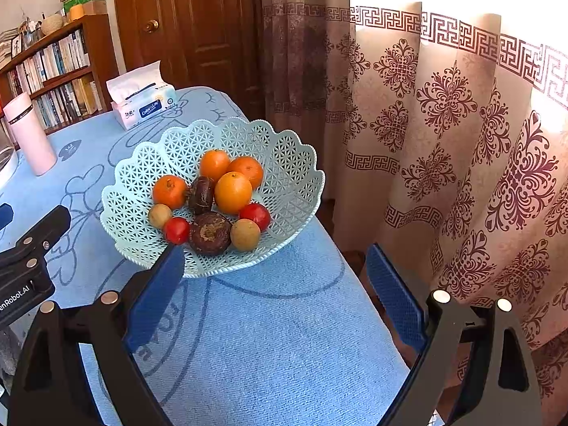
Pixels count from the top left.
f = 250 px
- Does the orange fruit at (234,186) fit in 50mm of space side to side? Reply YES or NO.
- YES
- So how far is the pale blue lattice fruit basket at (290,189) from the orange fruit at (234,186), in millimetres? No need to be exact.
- roughly 60mm
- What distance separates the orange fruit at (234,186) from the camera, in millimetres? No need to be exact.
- Estimated at 226mm.
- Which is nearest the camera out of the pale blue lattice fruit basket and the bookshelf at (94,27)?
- It looks like the pale blue lattice fruit basket is nearer.
